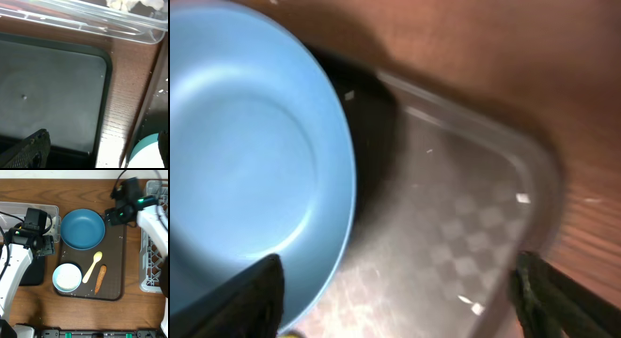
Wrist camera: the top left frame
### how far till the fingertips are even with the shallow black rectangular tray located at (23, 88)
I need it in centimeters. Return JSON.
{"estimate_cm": 14.5}

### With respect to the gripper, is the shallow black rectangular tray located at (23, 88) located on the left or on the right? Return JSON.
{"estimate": "left"}

